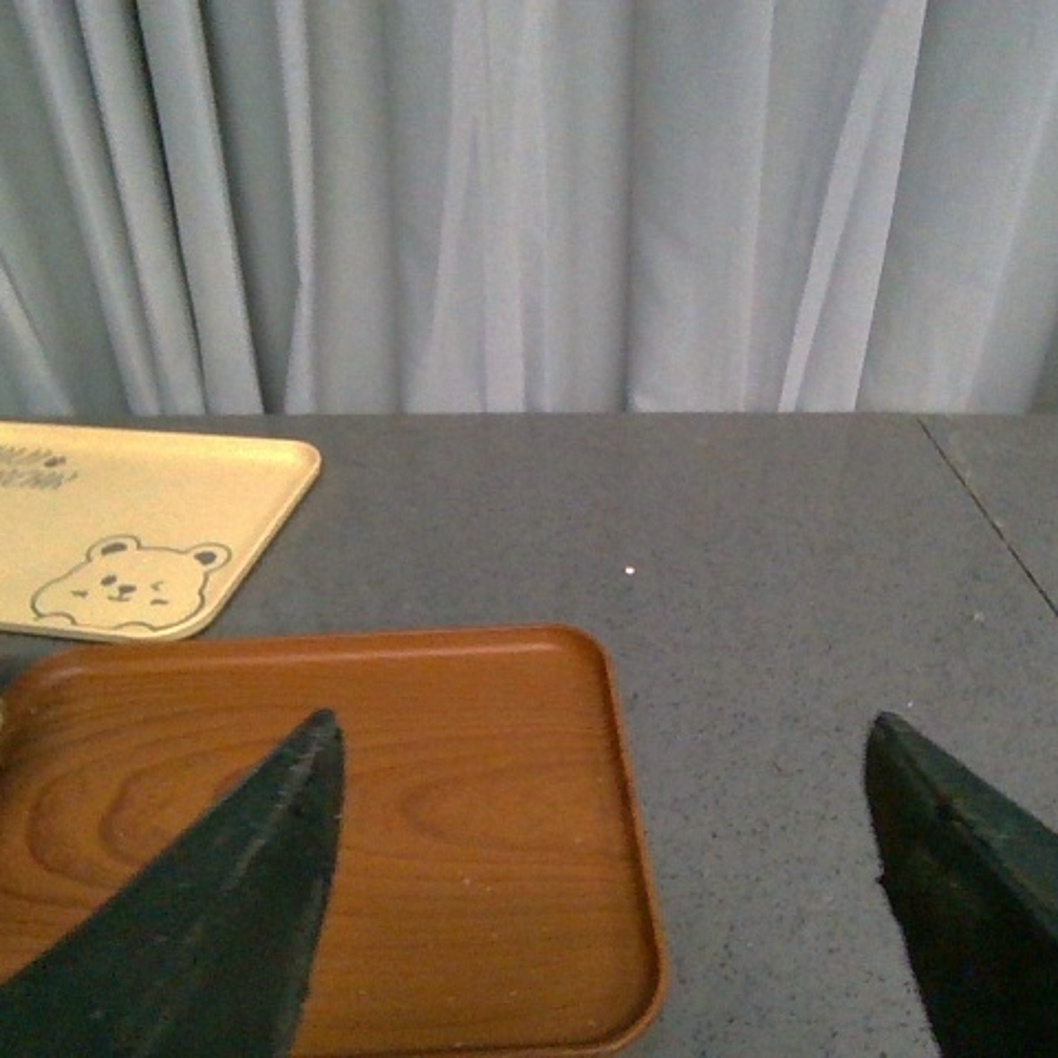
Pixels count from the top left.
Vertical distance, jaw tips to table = 23.7 cm.
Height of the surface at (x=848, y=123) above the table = 22.6 cm.
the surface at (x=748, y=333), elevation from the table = 7.9 cm.
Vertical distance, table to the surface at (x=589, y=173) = 18.6 cm.
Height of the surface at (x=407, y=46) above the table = 26.9 cm.
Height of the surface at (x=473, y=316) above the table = 8.8 cm.
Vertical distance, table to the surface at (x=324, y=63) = 25.9 cm.
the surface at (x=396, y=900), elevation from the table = 0.0 cm.
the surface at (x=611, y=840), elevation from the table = 0.0 cm.
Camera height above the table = 31.0 cm.
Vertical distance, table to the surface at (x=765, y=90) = 24.6 cm.
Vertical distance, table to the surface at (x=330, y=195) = 17.3 cm.
